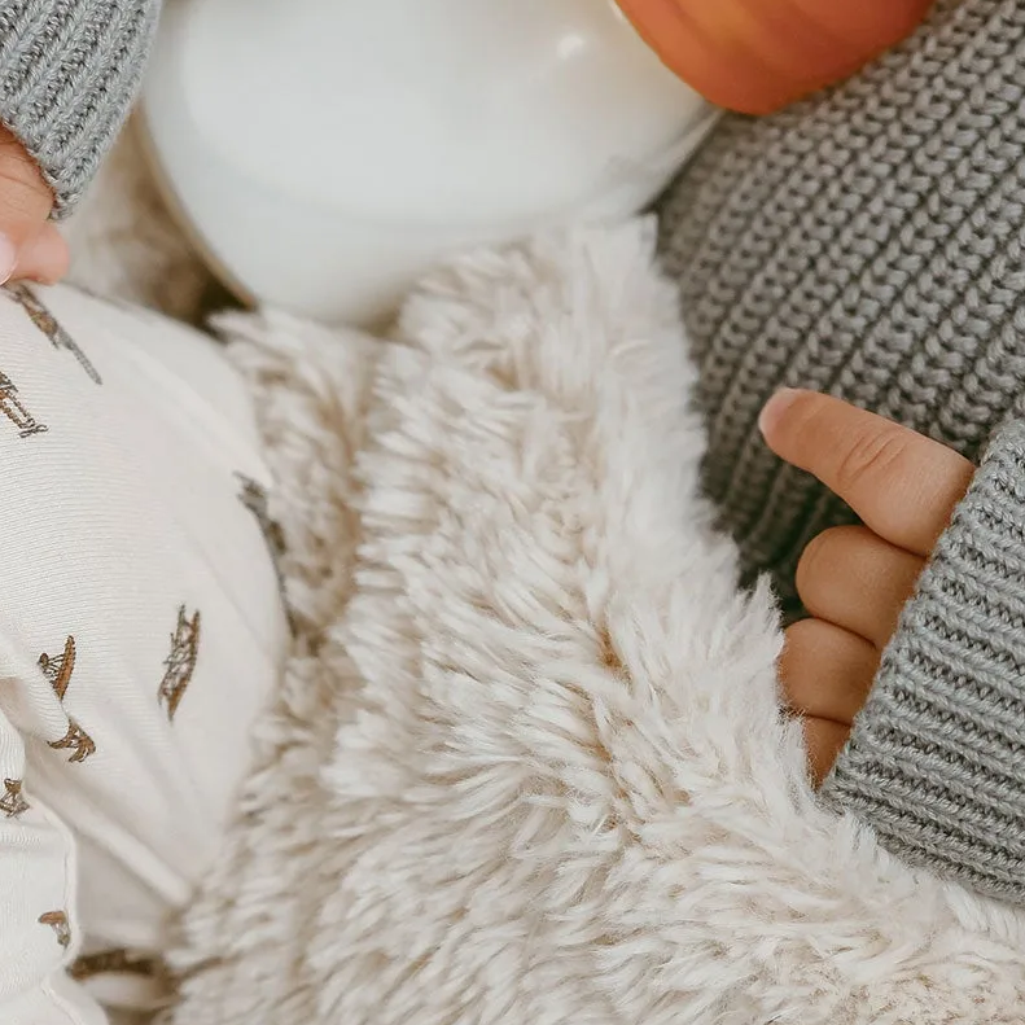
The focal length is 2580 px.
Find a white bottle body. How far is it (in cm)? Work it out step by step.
Location: (412, 91)
Edge pixels: (167, 187), (613, 7)
Size in pixels = sqrt((613 - 167)^2 + (187 - 7)^2) = 481 px
Real size: about 7.1 cm
Depth = focal length * real size / size in pixels = 2580 * 7.1 / 481 = 38.1 cm
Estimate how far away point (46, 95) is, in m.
0.336
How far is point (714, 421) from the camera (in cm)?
39.1
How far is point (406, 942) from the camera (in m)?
0.358
